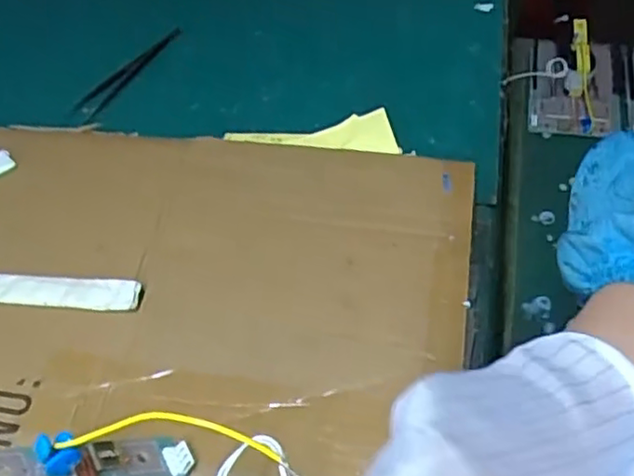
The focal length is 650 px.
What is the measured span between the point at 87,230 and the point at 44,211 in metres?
0.037

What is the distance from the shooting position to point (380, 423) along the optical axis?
0.328 metres

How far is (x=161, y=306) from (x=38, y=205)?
129 mm

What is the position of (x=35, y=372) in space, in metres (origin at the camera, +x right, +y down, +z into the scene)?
(-0.158, 0.075, 0.364)

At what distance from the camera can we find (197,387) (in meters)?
0.358

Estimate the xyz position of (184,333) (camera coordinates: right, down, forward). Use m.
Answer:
(-0.077, 0.055, 0.376)

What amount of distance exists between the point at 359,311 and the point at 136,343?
13.0 cm

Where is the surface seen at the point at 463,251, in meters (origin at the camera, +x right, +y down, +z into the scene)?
(0.090, 0.008, 0.400)

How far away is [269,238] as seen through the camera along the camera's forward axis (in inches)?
16.39

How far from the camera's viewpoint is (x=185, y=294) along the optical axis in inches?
15.46

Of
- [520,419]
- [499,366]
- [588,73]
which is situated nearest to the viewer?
[520,419]

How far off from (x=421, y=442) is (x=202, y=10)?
0.750m

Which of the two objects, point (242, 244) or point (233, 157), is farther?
point (233, 157)

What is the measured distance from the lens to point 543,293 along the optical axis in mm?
691

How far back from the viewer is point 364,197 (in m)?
0.423

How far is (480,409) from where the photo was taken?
0.866 feet

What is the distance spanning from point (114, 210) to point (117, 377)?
12.5 centimetres

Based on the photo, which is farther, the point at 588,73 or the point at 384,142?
the point at 588,73

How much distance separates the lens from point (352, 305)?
38.1cm

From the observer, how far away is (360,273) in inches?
15.42

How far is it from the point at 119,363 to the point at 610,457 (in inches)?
9.94

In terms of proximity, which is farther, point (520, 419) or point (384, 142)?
point (384, 142)

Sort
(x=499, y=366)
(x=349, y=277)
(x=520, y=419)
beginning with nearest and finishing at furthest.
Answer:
(x=520, y=419), (x=499, y=366), (x=349, y=277)
